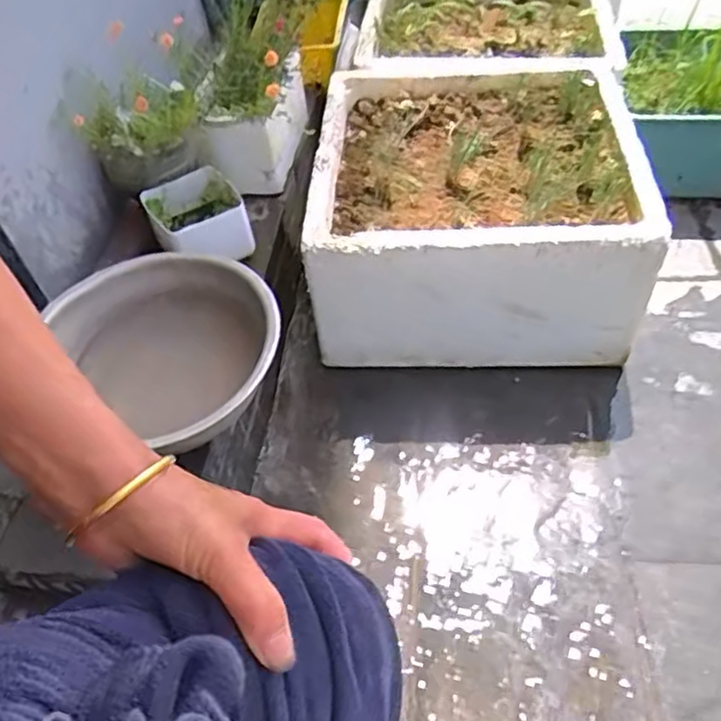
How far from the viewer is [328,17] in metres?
1.446

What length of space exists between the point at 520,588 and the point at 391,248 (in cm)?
52.9

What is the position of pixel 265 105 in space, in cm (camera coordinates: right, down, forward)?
(-15.8, -42.4, 110.0)

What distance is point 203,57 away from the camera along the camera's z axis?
1232 millimetres

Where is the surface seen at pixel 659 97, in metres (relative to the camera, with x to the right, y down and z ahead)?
(0.610, -0.537, 1.360)

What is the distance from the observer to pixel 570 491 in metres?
1.033

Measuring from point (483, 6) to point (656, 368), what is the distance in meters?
0.924

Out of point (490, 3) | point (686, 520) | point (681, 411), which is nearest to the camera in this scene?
point (686, 520)

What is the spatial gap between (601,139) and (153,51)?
77.8cm

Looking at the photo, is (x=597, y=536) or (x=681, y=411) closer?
(x=597, y=536)

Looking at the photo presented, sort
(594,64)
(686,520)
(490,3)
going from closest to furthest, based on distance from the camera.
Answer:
(686,520), (594,64), (490,3)

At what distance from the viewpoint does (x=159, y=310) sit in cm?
108.0

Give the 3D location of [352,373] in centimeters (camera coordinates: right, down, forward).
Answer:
(-1.5, 2.4, 122.6)

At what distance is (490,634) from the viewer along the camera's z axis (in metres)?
0.913

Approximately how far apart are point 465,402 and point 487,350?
0.319 feet

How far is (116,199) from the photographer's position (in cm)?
125.9

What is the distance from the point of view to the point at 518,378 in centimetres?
117.1

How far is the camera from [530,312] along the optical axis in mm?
1069

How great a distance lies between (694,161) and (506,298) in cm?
55.5

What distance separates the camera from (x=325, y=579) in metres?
0.322

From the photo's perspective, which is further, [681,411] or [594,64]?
[594,64]

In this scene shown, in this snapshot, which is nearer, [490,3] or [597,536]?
[597,536]

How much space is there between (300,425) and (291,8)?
0.887m
